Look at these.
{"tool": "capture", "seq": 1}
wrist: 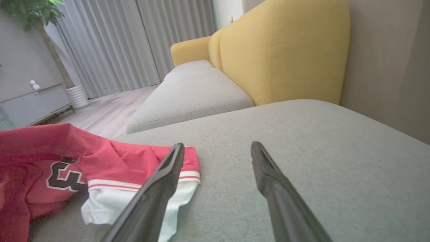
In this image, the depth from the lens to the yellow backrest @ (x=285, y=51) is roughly 54 cm.
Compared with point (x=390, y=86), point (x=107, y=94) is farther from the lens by 323 cm.
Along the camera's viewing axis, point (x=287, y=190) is 7 cm out.
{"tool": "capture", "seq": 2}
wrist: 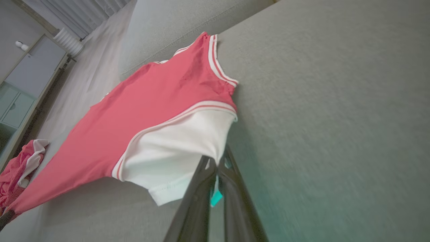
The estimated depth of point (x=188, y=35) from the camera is 48 cm.
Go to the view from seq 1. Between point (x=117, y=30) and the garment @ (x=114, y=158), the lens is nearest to the garment @ (x=114, y=158).
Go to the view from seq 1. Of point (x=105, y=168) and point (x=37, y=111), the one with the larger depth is point (x=37, y=111).
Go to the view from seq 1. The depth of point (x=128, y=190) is 22 cm.
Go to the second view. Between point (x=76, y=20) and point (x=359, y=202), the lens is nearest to point (x=359, y=202).
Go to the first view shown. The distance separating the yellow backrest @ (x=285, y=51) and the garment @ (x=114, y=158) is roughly 57 cm.
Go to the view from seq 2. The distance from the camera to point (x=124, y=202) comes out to 22 cm.
